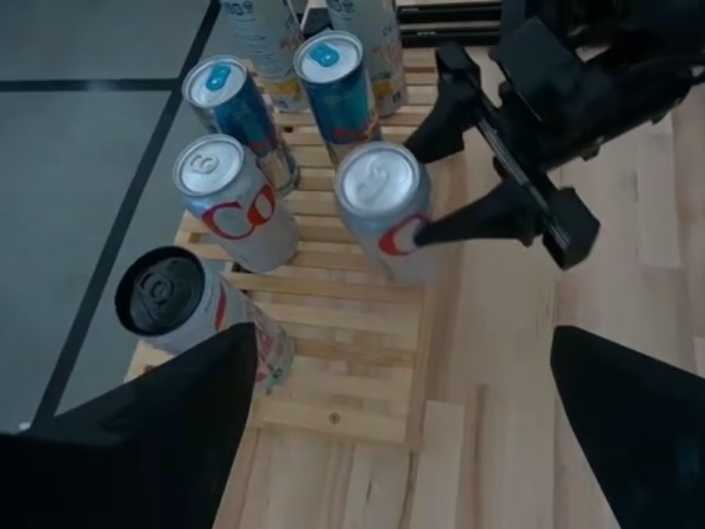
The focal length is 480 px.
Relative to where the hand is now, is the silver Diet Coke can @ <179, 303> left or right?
left
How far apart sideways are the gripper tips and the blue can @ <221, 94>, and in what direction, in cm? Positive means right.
-12
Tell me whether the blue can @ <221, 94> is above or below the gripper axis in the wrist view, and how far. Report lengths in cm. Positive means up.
6
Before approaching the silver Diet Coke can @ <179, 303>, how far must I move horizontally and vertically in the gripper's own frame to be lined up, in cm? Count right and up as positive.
-12, -5
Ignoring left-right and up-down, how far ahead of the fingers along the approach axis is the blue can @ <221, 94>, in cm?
28
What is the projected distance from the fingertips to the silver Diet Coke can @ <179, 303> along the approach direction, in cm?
14
